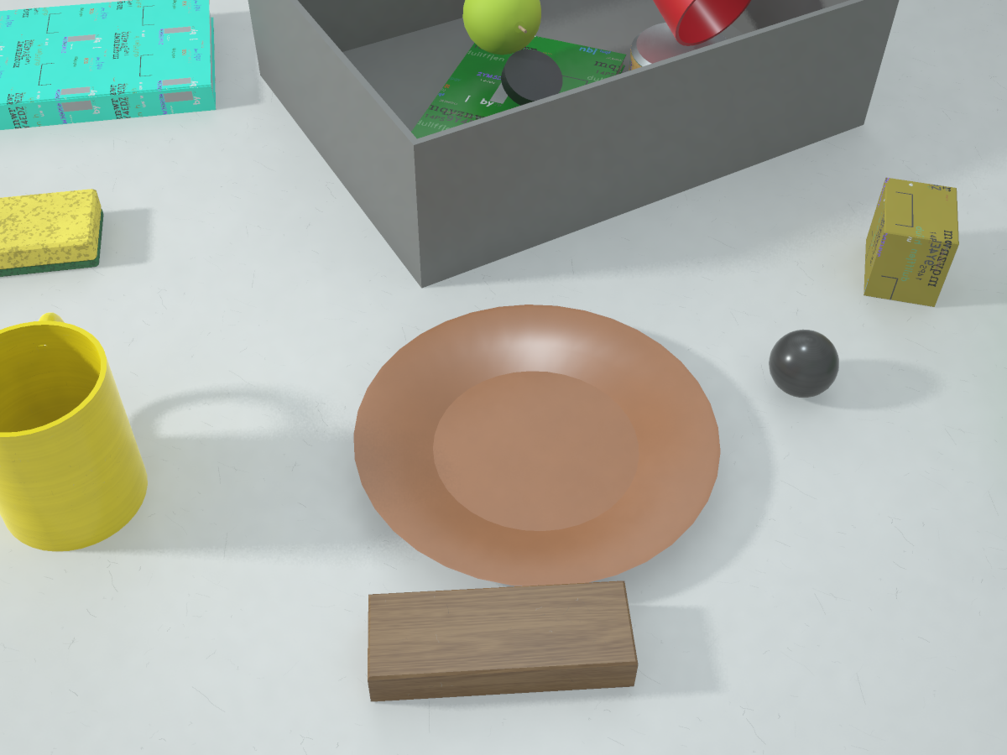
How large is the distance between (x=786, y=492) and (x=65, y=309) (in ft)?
1.596

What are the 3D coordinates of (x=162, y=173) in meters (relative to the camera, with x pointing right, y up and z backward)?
(-0.260, 0.156, -0.888)

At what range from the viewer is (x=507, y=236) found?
813 mm

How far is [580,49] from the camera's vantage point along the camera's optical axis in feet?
3.231

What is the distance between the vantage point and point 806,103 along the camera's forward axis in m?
0.885

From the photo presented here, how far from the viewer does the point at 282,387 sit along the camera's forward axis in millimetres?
740

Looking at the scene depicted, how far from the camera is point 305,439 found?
28.00 inches

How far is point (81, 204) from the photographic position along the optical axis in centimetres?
82.4

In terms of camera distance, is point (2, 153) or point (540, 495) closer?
point (540, 495)

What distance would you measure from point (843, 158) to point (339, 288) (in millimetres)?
409

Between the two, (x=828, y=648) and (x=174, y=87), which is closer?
(x=828, y=648)

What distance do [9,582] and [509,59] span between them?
0.536m

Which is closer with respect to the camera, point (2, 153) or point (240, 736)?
point (240, 736)

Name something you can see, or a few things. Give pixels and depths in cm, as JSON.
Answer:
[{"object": "mug", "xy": [70, 455], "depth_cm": 60.4}, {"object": "cap", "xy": [530, 76], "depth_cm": 92.0}]

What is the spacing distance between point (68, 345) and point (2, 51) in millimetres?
436

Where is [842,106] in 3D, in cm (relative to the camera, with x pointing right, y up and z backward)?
(26.5, 21.2, -91.0)

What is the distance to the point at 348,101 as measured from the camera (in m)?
0.797

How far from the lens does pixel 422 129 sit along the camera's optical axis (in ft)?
2.969
